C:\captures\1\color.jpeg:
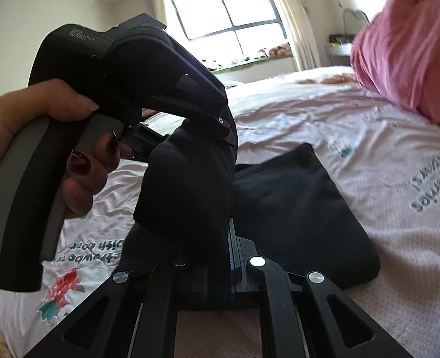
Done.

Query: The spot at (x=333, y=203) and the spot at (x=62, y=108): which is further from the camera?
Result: the spot at (x=333, y=203)
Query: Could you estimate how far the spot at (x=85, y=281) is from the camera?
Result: 19.1 cm
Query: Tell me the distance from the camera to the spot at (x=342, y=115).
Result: 37.1 cm
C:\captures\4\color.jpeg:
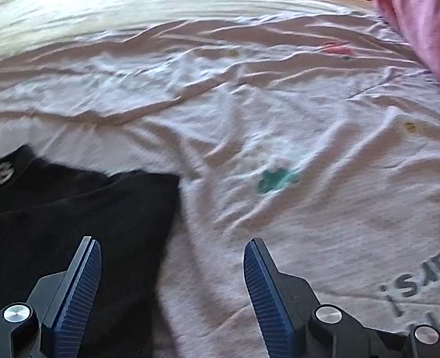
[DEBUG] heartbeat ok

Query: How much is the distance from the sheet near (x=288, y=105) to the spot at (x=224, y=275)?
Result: 20.9 cm
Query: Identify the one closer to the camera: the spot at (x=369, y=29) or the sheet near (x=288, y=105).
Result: the sheet near (x=288, y=105)
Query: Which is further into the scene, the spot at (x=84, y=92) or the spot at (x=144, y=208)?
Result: the spot at (x=84, y=92)
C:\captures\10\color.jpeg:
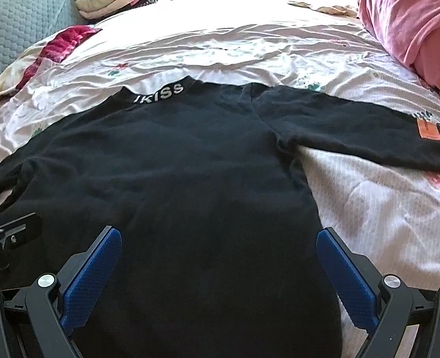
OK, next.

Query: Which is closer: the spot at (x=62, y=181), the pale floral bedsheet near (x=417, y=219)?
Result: the pale floral bedsheet near (x=417, y=219)
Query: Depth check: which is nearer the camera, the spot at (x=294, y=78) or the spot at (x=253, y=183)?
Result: the spot at (x=253, y=183)
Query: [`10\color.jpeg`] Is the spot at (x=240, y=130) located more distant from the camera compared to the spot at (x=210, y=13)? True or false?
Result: false
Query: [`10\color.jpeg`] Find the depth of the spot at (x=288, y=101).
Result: 32.8 cm
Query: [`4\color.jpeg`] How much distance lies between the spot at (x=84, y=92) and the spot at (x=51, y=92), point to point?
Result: 5.1 cm
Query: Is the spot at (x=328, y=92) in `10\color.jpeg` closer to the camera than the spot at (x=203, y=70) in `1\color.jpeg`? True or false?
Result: false
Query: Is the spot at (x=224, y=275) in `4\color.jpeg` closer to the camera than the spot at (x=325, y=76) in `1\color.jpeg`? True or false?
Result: true
